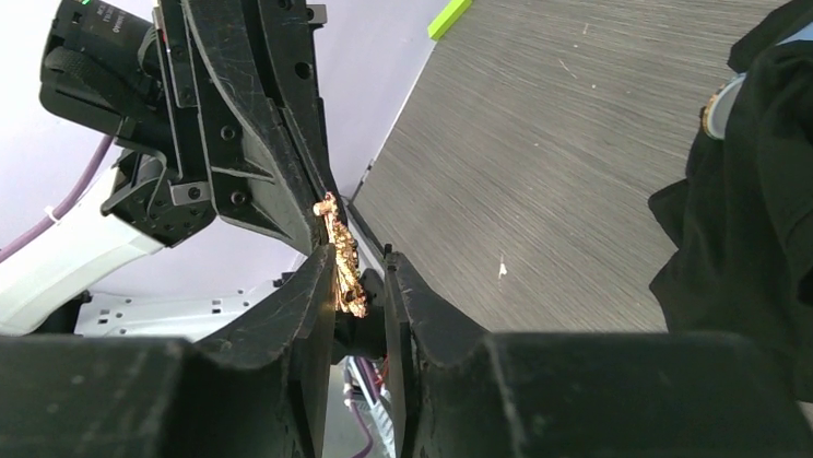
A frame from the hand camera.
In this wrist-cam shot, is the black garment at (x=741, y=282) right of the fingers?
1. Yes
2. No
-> 1
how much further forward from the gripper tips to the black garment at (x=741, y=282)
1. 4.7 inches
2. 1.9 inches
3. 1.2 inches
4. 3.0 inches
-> 2
